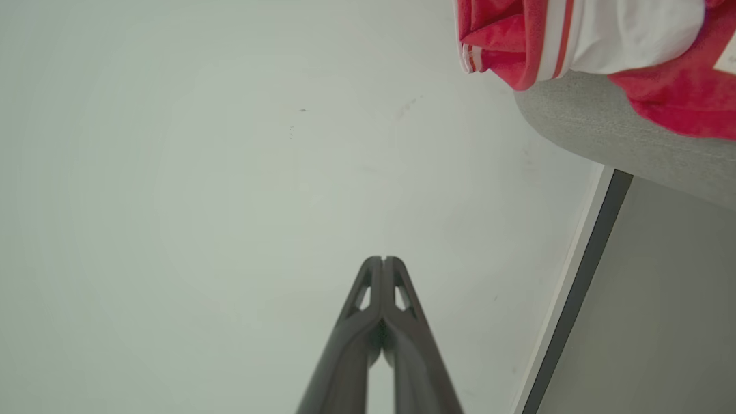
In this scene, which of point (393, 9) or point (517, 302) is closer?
point (393, 9)

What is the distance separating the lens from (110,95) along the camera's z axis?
0.540m

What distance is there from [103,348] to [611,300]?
3.480 feet

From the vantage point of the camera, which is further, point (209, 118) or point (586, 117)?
point (209, 118)

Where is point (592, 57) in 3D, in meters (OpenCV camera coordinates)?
(0.119, -0.080, 0.176)

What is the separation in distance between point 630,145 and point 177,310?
30.23 inches

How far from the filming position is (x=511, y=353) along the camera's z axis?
702mm

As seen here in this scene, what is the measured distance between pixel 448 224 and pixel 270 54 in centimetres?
40.1

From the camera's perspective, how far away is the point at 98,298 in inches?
25.73

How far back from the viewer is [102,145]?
563 millimetres

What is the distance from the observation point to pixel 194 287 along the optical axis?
0.649 m

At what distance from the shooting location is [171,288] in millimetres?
649

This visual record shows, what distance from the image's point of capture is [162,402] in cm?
74.3

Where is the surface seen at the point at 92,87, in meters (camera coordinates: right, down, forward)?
(-0.424, -0.183, 0.535)

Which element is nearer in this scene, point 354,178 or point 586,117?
point 586,117

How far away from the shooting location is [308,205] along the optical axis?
0.598 metres

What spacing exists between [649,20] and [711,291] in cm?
48.9
